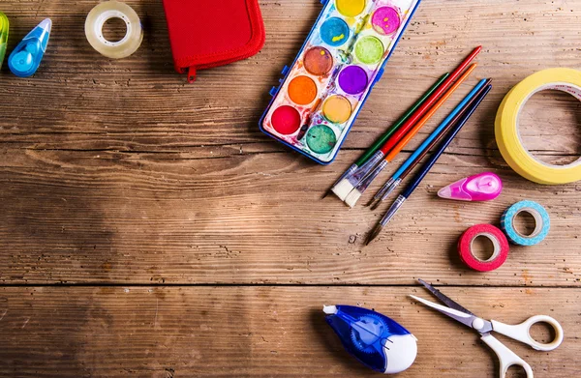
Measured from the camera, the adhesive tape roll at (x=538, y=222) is 0.68 m away.
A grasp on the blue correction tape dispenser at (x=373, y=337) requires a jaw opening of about 0.05 m.
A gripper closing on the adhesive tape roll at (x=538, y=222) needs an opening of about 0.04 m.
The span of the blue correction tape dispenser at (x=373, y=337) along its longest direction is 0.09 m.
